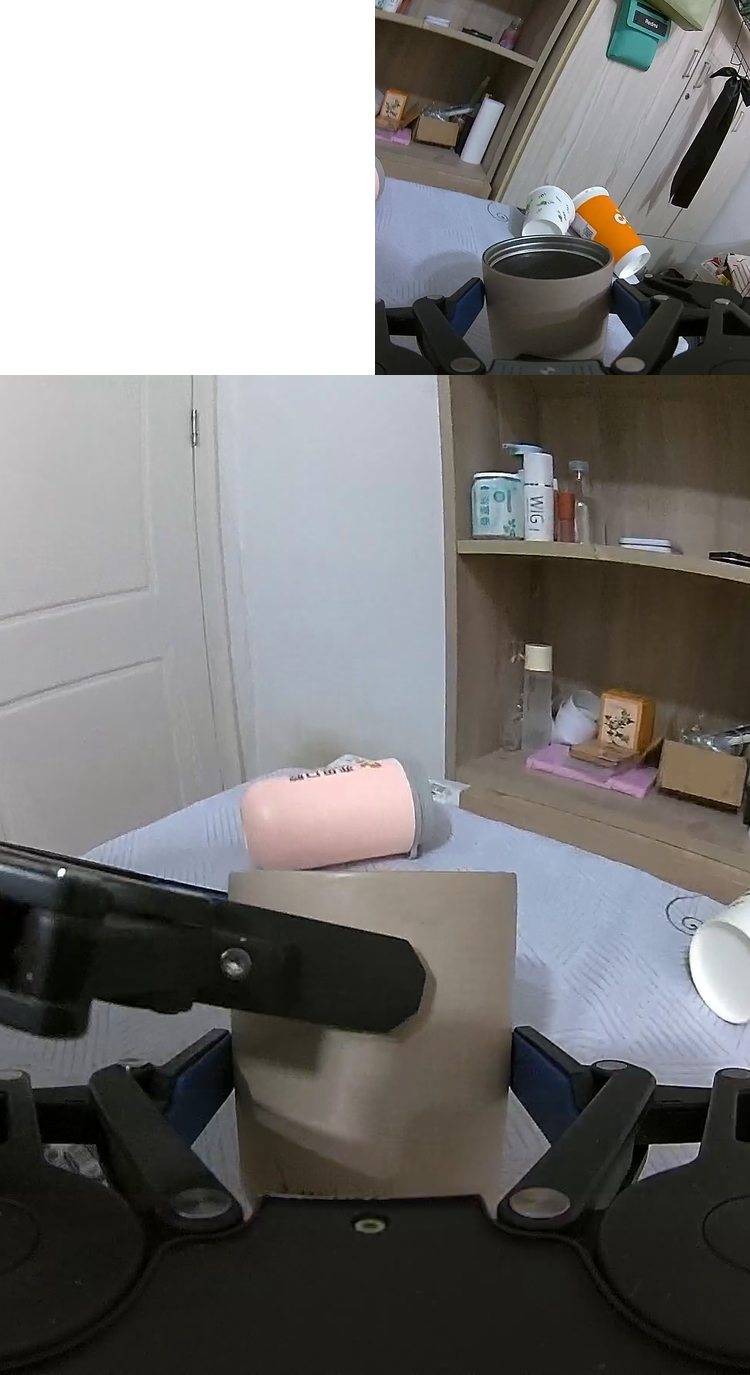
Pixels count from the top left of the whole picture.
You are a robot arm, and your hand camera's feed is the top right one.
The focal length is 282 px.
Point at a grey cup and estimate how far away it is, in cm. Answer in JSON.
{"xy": [547, 286], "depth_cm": 11.5}
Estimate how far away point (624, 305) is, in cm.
12.4
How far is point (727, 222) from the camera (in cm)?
119.9
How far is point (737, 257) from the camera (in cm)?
60.0
